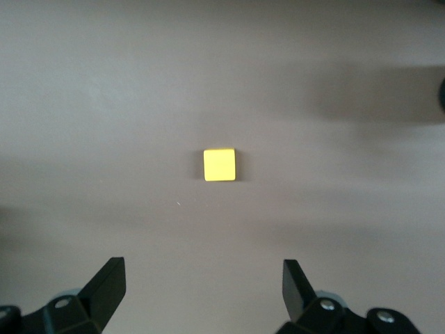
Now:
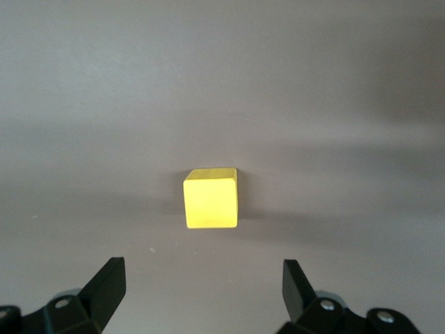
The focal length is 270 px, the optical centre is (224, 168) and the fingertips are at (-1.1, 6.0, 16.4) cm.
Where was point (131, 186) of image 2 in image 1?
[168, 159]
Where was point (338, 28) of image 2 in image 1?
[294, 66]
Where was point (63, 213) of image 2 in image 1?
[121, 178]
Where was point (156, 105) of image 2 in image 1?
[185, 108]
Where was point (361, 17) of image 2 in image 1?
[306, 60]
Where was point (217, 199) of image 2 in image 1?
[223, 163]
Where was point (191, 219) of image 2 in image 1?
[207, 175]
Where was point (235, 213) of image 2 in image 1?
[234, 173]
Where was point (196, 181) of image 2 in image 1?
[211, 151]
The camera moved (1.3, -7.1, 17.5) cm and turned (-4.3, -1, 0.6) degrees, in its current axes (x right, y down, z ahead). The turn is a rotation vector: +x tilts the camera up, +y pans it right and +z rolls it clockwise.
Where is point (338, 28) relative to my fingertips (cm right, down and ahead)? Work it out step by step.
Same point in image 1: (294, 66)
Lens distortion: small
Corrected for the turn = (294, 66) rotated by (4.3, 1, -0.6) degrees = (300, 41)
Disparity in x = 300 - 338 = -38 px
Pixels from centre = 300 - 224 = 76 px
Depth = (focal length × move right - pixels from centre × move ahead) / disparity = (270 × 1.3 - 76 × 17.5) / (-38) = (351 - 1330) / (-38) = -979 / (-38) = 25.8 cm
Right of the camera ≈ 11.1 cm
Down from the camera ≈ -13.5 cm
Offset = (right, down, depth) - fingertips = (11.1, -13.5, 25.8) - (-1.1, 6.0, 16.4) = (12.2, -19.5, 9.4) cm
Between the fingers? no
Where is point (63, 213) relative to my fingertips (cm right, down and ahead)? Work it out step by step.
Same point in image 1: (121, 178)
Lens distortion: small
Corrected for the turn = (121, 178) rotated by (4.3, 1, -0.6) degrees = (126, 159)
Disparity in x = 126 - 63 = 63 px
Pixels from centre = 126 - 224 = -98 px
Depth = (focal length × move right - pixels from centre × move ahead) / disparity = (270 × 1.3 - (-98) × 17.5) / 63 = (351 - (-1715)) / 63 = 2066 / 63 = 32.8 cm
Right of the camera ≈ -19.7 cm
Down from the camera ≈ 5.6 cm
Offset = (right, down, depth) - fingertips = (-19.7, 5.6, 32.8) - (-1.1, 6.0, 16.4) = (-18.6, -0.4, 16.4) cm
Between the fingers? no
